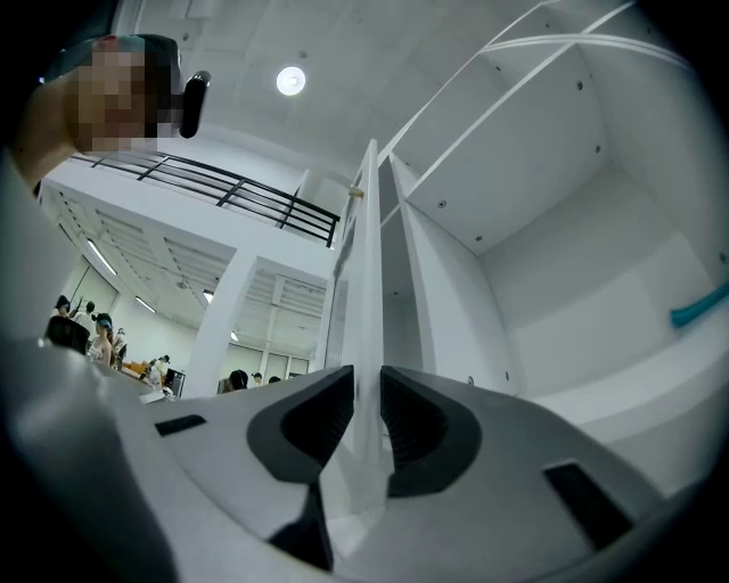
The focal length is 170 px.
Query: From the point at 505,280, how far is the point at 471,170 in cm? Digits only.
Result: 22
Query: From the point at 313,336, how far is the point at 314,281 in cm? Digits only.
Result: 259
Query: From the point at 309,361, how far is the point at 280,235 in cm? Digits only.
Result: 599
